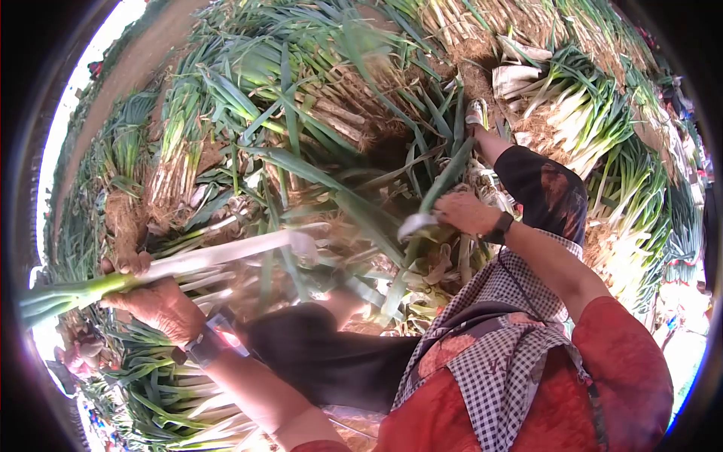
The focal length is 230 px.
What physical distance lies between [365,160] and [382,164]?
0.169 feet

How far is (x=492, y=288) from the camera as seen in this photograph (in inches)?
15.80

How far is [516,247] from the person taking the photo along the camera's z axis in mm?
355

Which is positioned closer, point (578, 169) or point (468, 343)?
point (468, 343)

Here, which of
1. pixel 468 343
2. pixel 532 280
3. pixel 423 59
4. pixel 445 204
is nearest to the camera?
pixel 468 343

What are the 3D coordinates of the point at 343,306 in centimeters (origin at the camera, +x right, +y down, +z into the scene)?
(-7.2, 18.3, 62.7)

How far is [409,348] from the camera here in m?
0.371

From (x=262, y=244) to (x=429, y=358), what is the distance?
1.011ft

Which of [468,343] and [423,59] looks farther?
[423,59]

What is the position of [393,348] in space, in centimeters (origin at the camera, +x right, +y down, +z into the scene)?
(4.1, 18.6, 36.7)

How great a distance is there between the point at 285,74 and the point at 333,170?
38.0 centimetres

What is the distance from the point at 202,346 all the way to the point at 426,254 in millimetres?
500

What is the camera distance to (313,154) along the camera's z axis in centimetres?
63.8

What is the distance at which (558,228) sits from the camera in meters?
0.337

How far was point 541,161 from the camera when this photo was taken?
0.382 metres

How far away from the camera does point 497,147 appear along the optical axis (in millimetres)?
543

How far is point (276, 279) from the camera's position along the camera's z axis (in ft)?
2.389

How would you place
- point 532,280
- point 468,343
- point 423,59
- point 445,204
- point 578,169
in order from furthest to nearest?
point 423,59 > point 578,169 > point 445,204 > point 532,280 > point 468,343

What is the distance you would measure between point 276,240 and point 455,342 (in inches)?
12.60

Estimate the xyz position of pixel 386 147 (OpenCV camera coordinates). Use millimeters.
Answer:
(50, -264, 624)

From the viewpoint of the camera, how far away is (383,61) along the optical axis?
0.645 metres

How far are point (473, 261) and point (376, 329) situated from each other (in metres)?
0.385

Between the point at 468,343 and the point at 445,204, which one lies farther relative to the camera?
the point at 445,204
